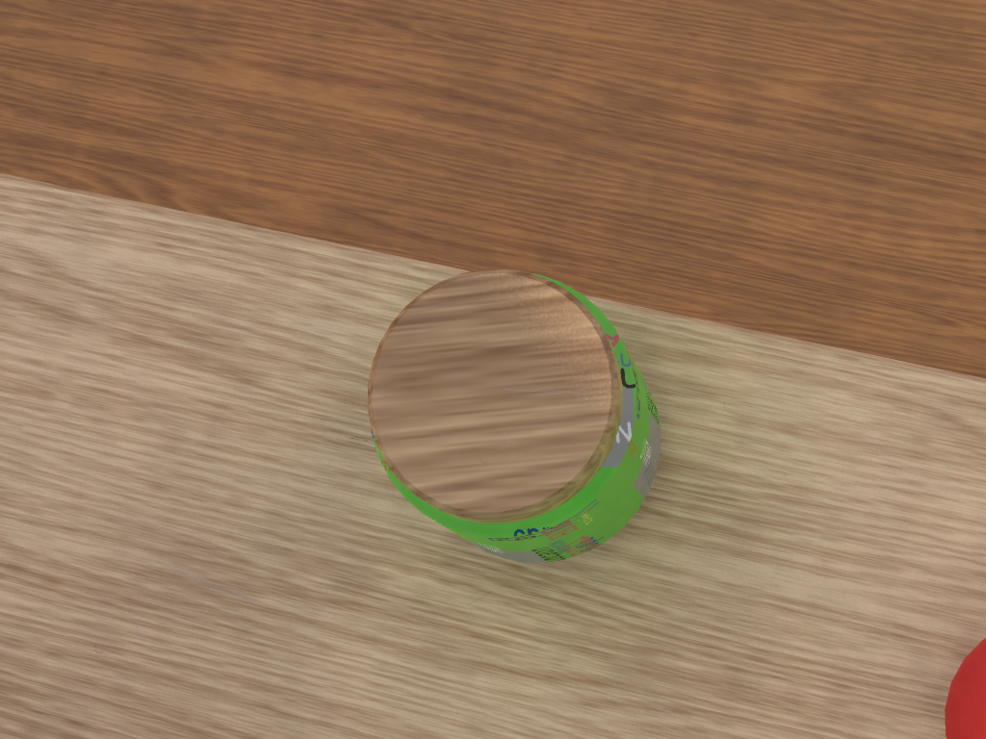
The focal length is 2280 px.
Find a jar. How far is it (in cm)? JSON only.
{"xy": [513, 415], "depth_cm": 71.3}
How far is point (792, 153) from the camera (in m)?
1.516
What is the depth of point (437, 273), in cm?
83.4
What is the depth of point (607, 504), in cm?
74.7
